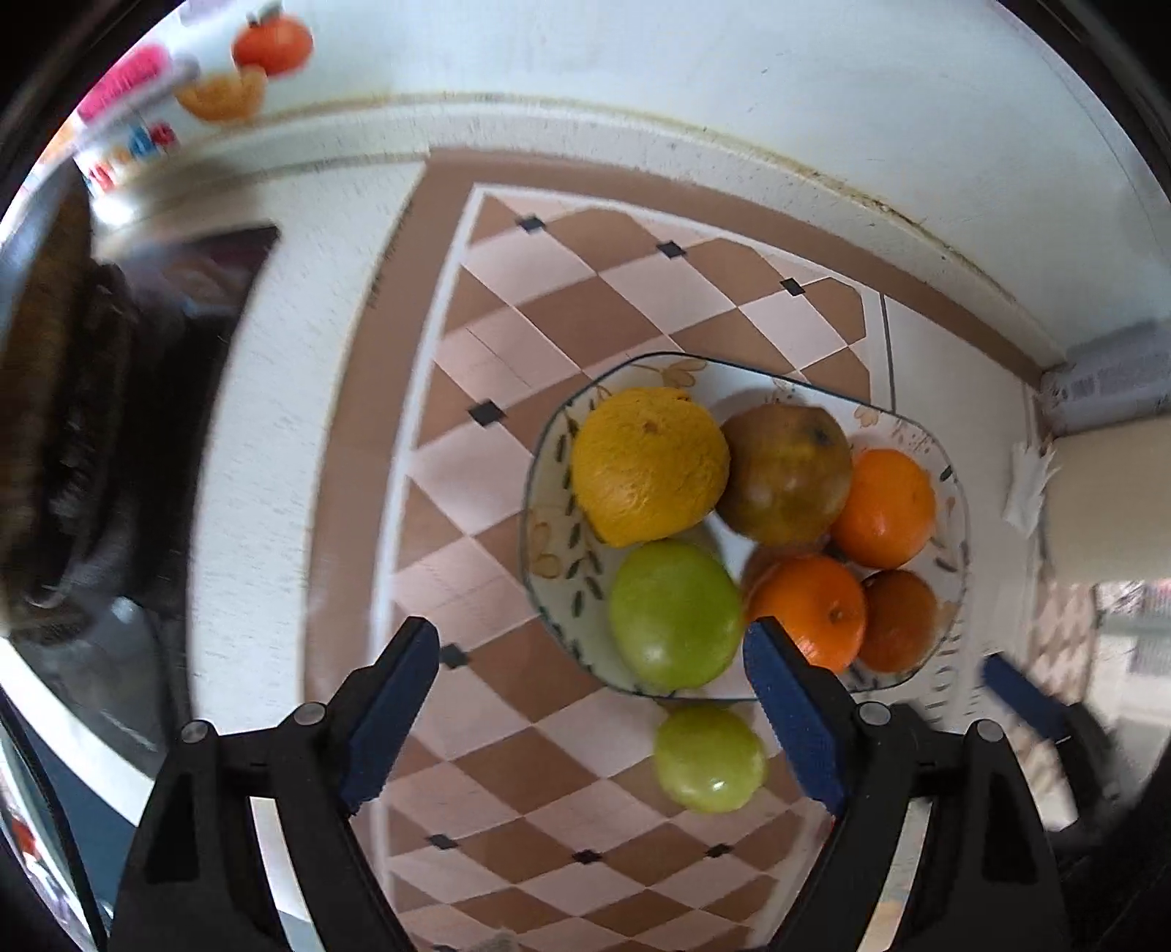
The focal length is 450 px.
1. What is the depth value of the yellow fruit at (648,467) in metres?
Roughly 0.151m
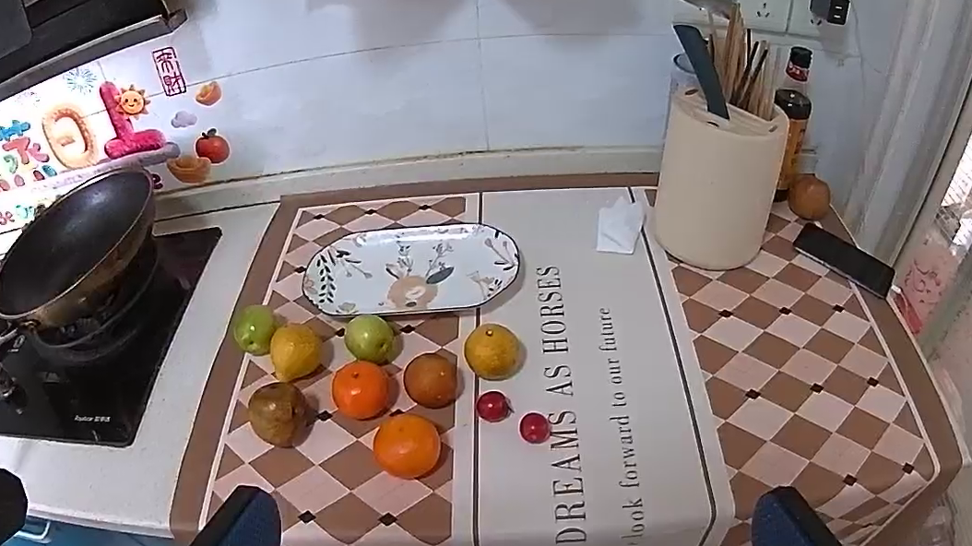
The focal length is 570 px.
2. What is the depth value of the brown fruit at (276,410) in metres?
Roughly 0.525m
